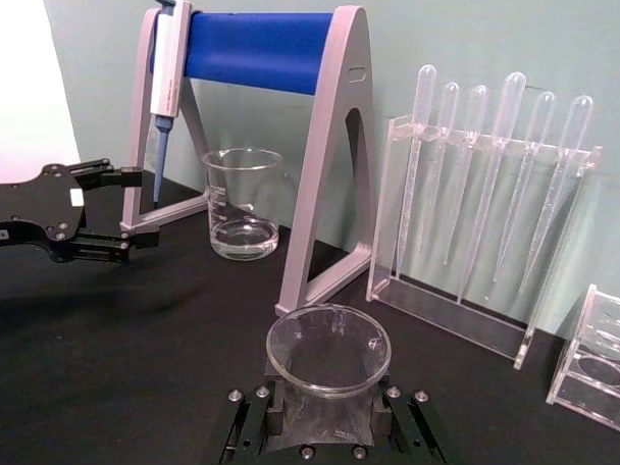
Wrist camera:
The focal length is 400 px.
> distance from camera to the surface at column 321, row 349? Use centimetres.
It's roughly 16.4 cm from the lens.
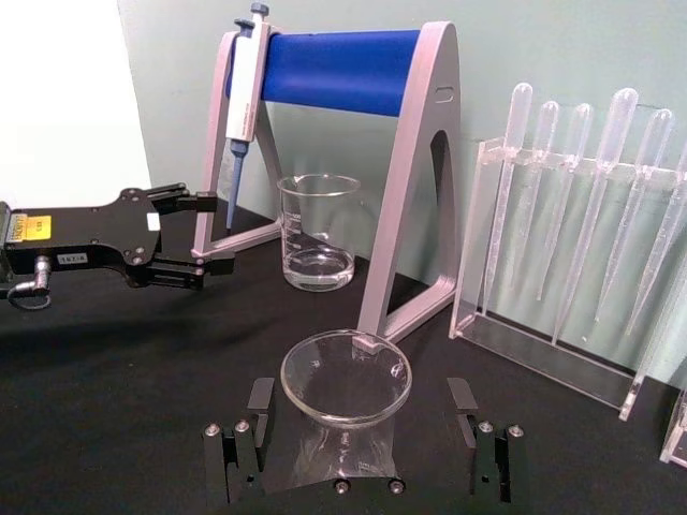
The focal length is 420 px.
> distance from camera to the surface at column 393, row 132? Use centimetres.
It's roughly 48.3 cm from the lens.
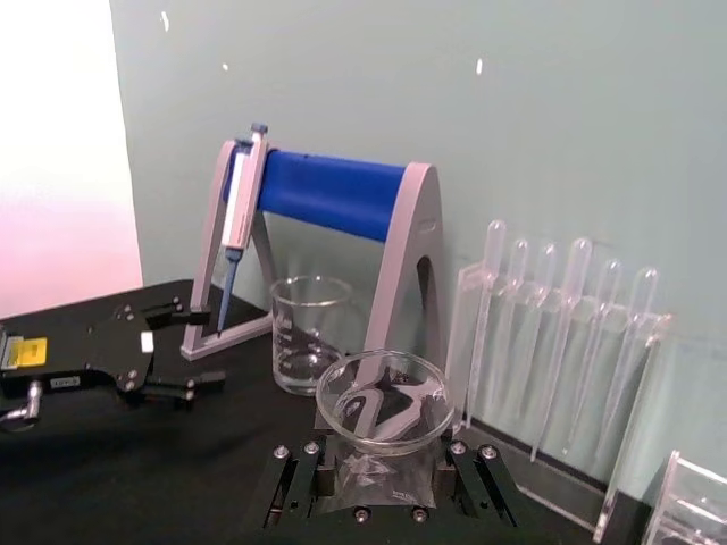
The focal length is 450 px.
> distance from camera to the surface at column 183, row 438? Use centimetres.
It's roughly 43.4 cm from the lens.
